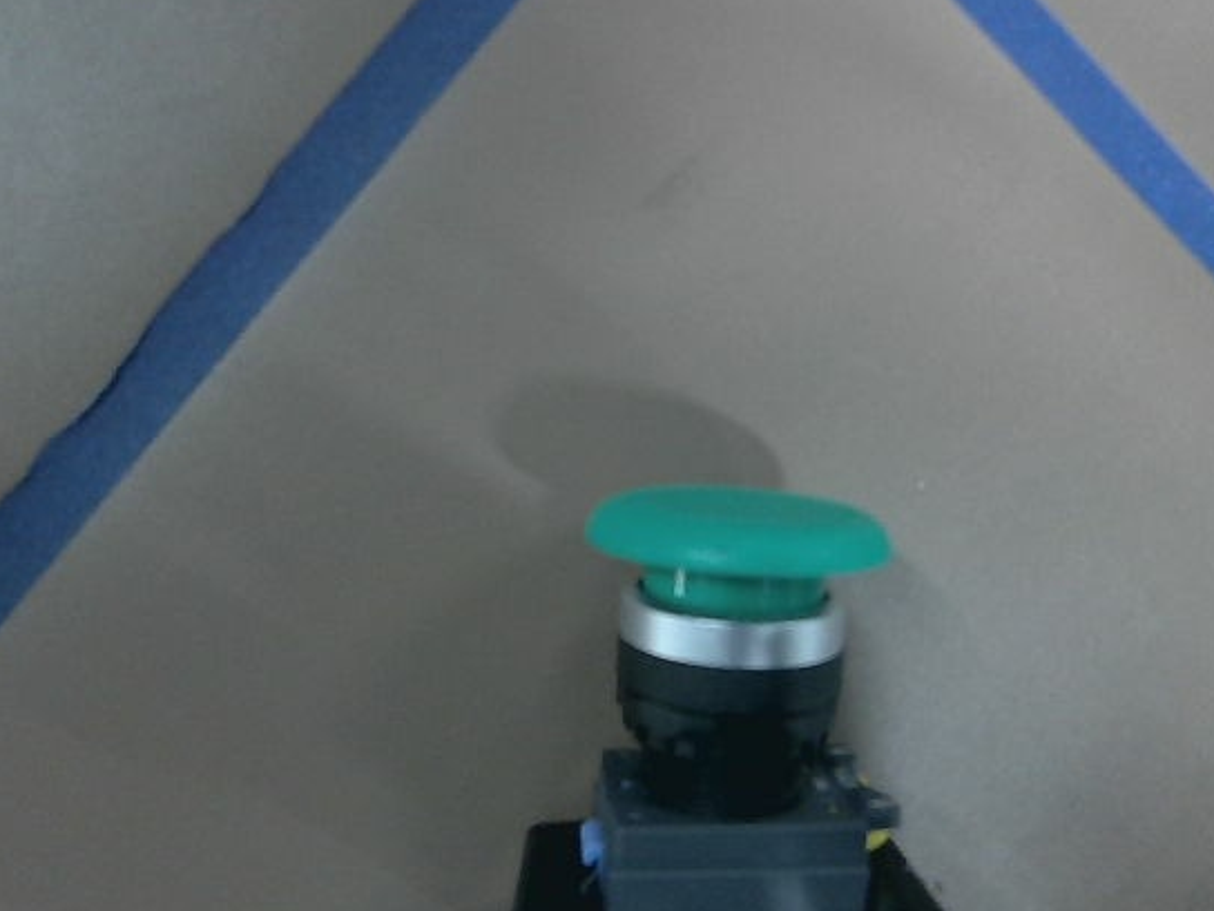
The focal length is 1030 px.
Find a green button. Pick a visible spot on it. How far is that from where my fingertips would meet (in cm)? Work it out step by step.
Where the fingertips would meet: pixel (706, 884), depth ≈ 16.0 cm
Green button: pixel (726, 552), depth ≈ 12.4 cm
Ahead = object depth - fingertip depth = 12.4 - 16.0 = -3.6 cm
Right of the fingertips ≈ -0.1 cm
Down from the fingertips ≈ -5.3 cm
Total distance = √(ahead² + right² + down²) = √((-3.6)² + (-0.1)² + (-5.3)²) = 6.4 cm
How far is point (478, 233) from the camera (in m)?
0.142
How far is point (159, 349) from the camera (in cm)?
13.6
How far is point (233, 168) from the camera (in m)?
0.135
